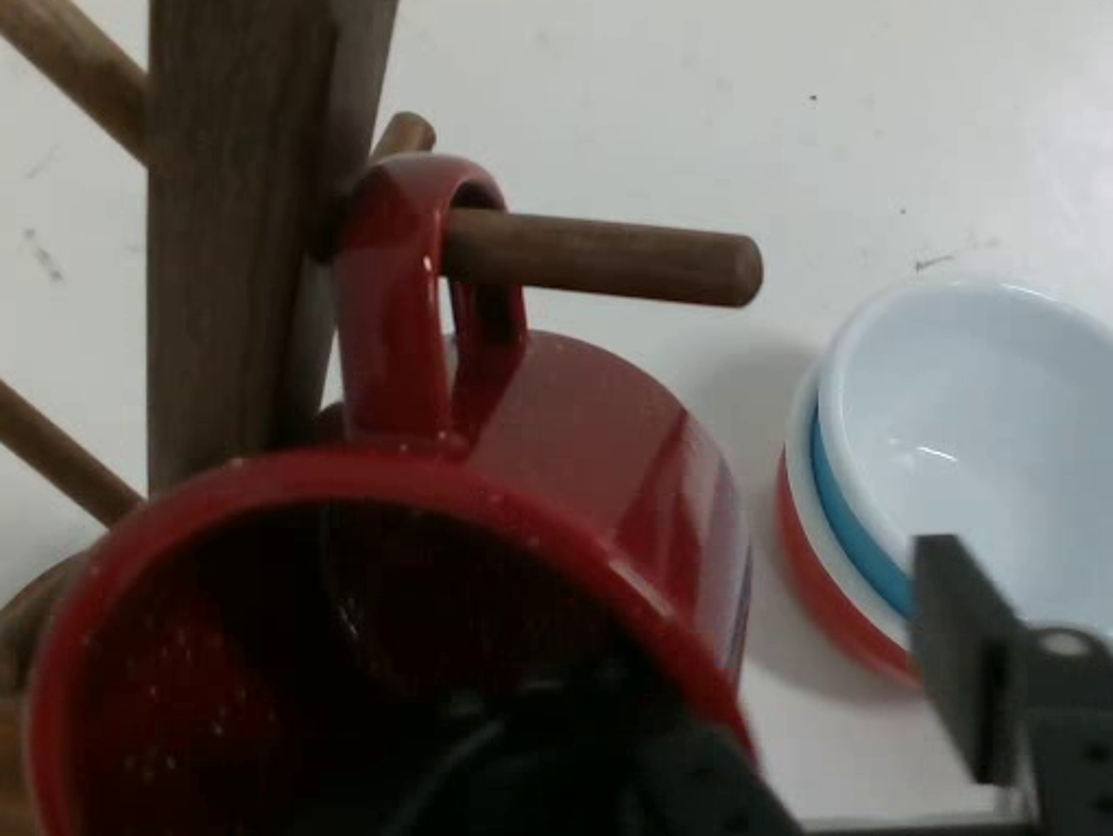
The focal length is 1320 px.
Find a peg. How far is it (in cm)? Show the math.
Pixel: (594, 263)
Endpoints: (446, 243), (763, 274)
Size in the image = sqrt((763 - 446)^2 + (274 - 243)^2) = 319 px
Physical size: about 4.3 cm
Depth = focal length * physical size / size in the image = 1320 * 4.3 / 319 = 17.8 cm
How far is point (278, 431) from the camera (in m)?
0.217
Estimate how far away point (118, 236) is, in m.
0.480
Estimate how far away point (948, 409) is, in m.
0.497
